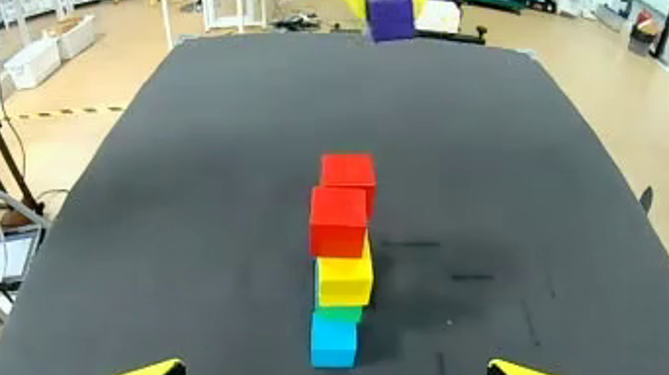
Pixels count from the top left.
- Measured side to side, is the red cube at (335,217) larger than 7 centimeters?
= no
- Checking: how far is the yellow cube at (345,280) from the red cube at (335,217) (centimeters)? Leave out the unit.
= 3.7
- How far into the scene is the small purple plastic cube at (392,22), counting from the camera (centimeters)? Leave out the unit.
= 26.0
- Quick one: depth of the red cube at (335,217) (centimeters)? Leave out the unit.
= 22.6
